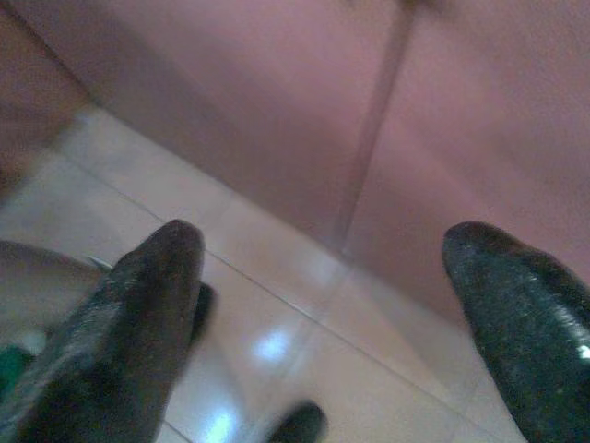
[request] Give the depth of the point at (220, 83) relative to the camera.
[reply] 37.6 centimetres.
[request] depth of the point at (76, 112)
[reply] 88.2 centimetres.
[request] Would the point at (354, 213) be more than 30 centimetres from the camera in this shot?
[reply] Yep.
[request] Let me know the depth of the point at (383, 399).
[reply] 66.5 centimetres.
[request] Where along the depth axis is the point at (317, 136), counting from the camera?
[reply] 35.2 centimetres.
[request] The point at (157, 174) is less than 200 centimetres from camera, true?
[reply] Yep.
